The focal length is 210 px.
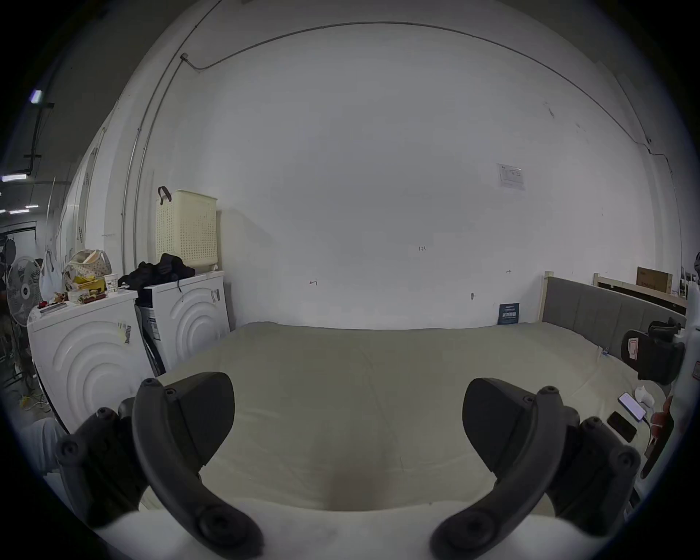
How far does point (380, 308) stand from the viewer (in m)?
1.208

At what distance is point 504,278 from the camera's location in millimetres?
1081

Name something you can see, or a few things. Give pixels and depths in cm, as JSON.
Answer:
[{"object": "cream perforated plastic basket", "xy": [187, 227], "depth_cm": 91.7}]

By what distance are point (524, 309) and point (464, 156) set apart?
108.2cm

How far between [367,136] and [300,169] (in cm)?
45.9

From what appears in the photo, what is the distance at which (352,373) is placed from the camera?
0.711 metres

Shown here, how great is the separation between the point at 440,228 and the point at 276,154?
114.4 cm

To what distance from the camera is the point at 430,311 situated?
1.172 metres

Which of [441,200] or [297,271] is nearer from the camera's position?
[441,200]

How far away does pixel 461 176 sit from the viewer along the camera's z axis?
1.027 metres

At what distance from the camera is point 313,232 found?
46.98 inches

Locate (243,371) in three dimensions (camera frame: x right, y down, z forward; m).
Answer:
(-0.414, 0.351, 0.683)

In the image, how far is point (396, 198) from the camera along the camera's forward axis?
1104 mm

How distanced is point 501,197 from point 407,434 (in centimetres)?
136.0

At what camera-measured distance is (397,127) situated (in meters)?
1.027

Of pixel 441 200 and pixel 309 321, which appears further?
pixel 309 321

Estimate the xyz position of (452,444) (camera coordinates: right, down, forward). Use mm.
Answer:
(247, 396, 355)
